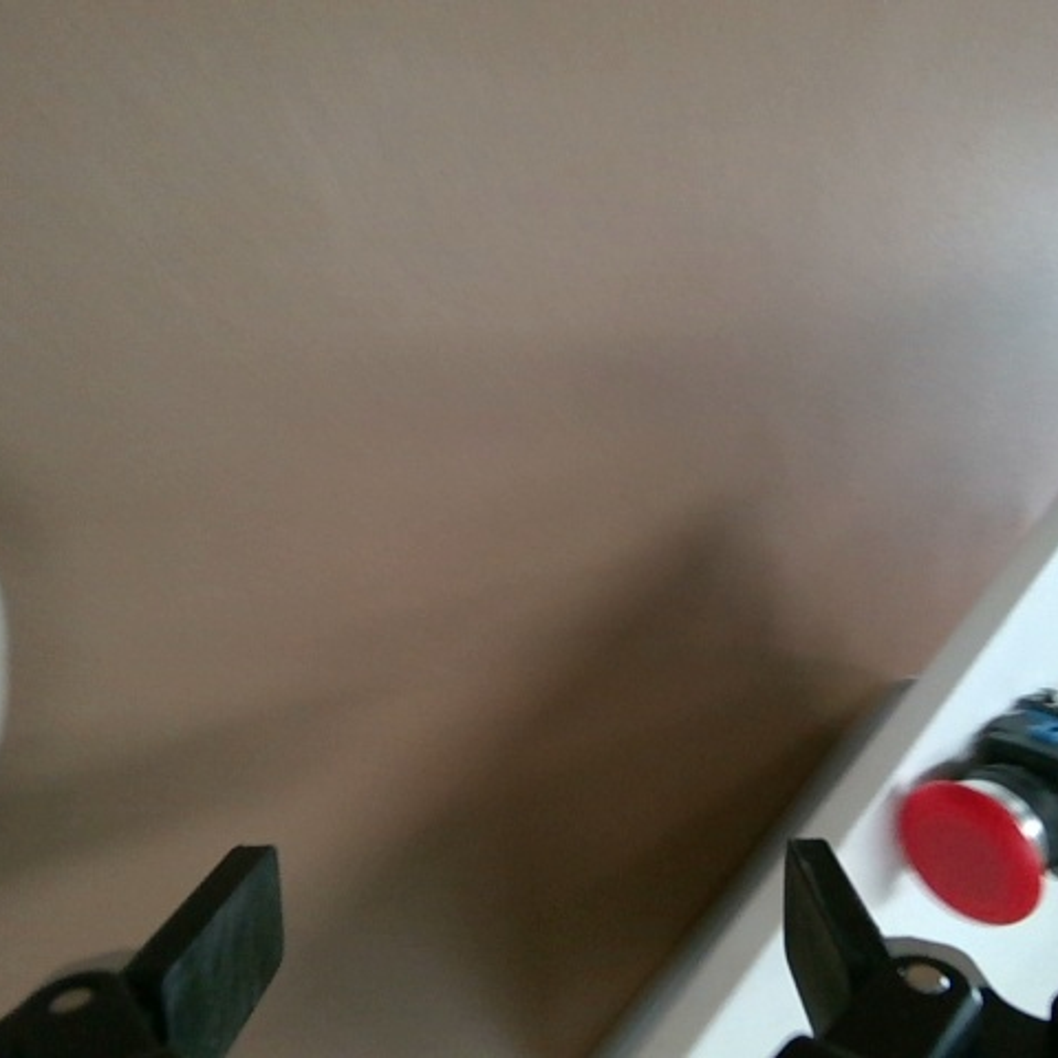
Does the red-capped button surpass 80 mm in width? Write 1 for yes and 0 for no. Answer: 0
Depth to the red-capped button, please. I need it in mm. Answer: Depth: 230 mm.
